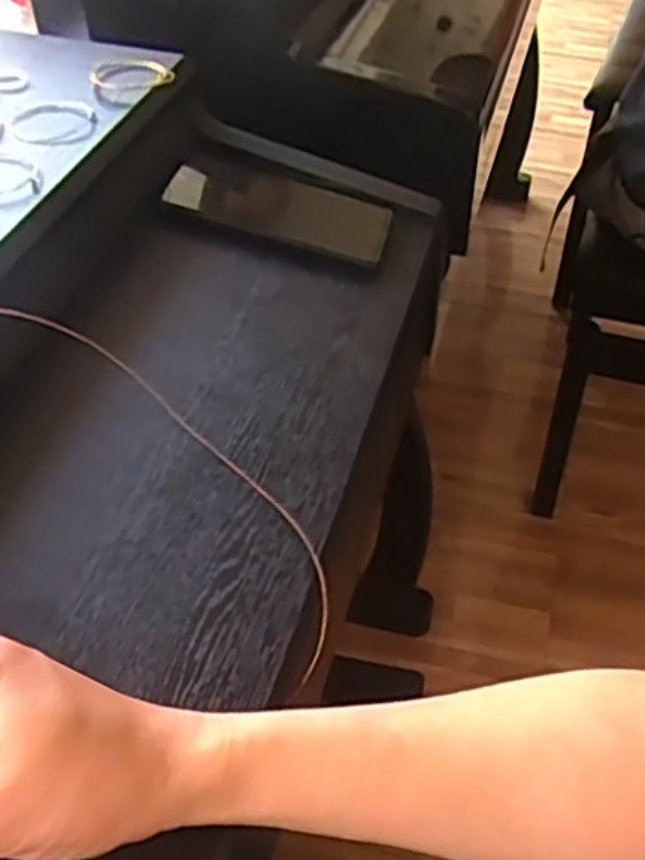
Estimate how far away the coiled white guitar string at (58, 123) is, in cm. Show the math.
Edges: (8, 129), (98, 121)
Real size: about 5.8 cm
Apparent size = sqrt((98 - 8)^2 + (129 - 121)^2) = 90 px
Focal length: about 850 px
Depth = focal length * real size / apparent size = 850 * 5.8 / 90 = 54.8 cm
